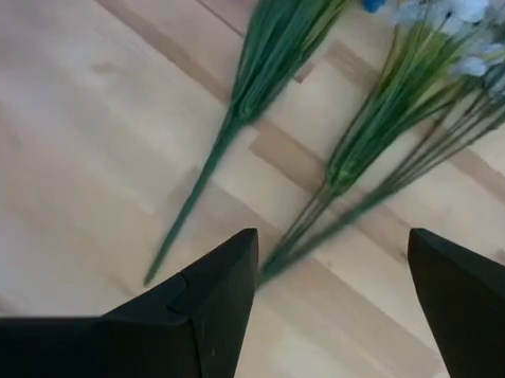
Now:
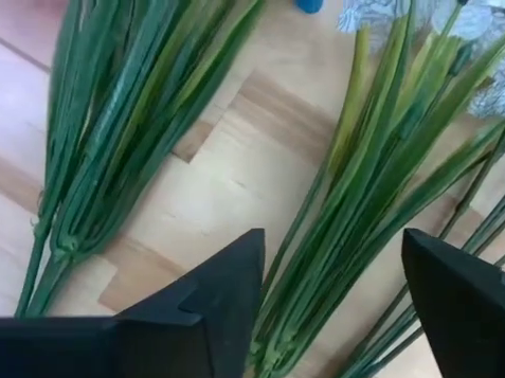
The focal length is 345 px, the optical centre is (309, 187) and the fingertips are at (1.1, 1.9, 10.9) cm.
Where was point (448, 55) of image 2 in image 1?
[439, 42]
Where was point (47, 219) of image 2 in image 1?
[237, 99]
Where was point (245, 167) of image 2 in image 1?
[328, 89]
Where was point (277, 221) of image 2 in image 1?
[344, 119]
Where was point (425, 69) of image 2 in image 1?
[427, 48]
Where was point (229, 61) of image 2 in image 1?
[327, 32]
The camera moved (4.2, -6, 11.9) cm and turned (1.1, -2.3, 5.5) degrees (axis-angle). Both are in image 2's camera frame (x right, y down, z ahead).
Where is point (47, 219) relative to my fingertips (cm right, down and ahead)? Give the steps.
Match in image 1: (237, 99)
Lens distortion: small
Without the rotation = (237, 99) rotated by (-1.1, 2.3, -5.5) degrees = (244, 113)
Disparity in x = 244 − 47 = 197 px
Pixels from centre = 244 − 309 = -65 px
Depth = (focal length × move right − pixels from centre × move ahead) / disparity = (345 × 4.2 − (-65) × 11.9) / 197 = (1449 − (-773.5)) / 197 = 2222.5 / 197 = 11.3 cm
Right of the camera = (x − centre x) × depth / focal length = (47 − 309) × 11.3 / 345 = -8.6 cm
Down from the camera = (y − centre y) × depth / focal length = (219 − 187) × 11.3 / 345 = 1.0 cm
From the fingertips = (right, down, depth) − fingertips = (-8.6, 1.0, 11.3) − (1.1, 1.9, 10.9) = (-9.7, -0.9, 0.4) cm
Would the fingertips close on that exact spot? no
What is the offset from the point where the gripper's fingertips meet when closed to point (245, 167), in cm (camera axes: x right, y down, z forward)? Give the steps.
Match in image 1: (328, 89)
Lens distortion: small
Without the rotation = (328, 89) rotated by (-1.1, 2.3, -5.5) degrees = (333, 94)
Disparity in x = 333 − 245 = 88 px
Pixels from centre = 333 − 309 = 24 px
Depth = (focal length × move right − pixels from centre × move ahead) / disparity = (345 × 4.2 − 24 × 11.9) / 88 = (1449 − 285.6) / 88 = 1163.4 / 88 = 13.2 cm
Right of the camera = (x − centre x) × depth / focal length = (245 − 309) × 13.2 / 345 = -2.4 cm
Down from the camera = (y − centre y) × depth / focal length = (167 − 187) × 13.2 / 345 = -0.8 cm
From the fingertips = (right, down, depth) − fingertips = (-2.4, -0.8, 13.2) − (1.1, 1.9, 10.9) = (-3.5, -2.7, 2.3) cm
Would the fingertips close on that exact spot? no
